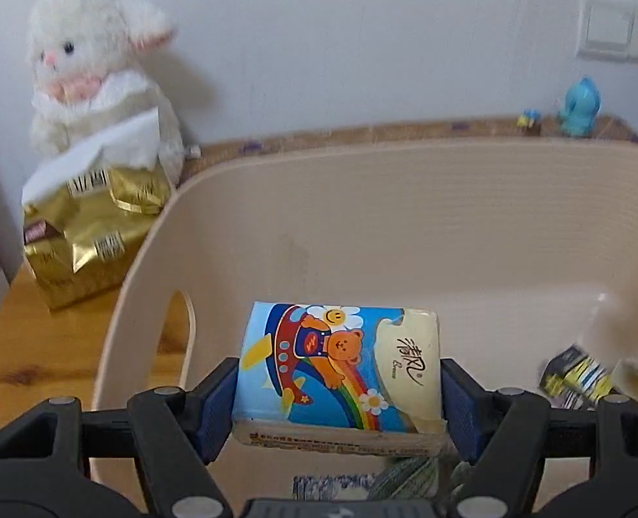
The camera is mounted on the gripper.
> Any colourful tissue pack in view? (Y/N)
Y.
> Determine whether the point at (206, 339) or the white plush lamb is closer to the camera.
The point at (206, 339).
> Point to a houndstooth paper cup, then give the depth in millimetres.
Not visible.
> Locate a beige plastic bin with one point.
(431, 193)
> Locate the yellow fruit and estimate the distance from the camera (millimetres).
Not visible.
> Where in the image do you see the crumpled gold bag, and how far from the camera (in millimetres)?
(87, 228), 332 mm
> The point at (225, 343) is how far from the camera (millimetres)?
267 mm.
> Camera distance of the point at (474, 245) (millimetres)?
281 mm.
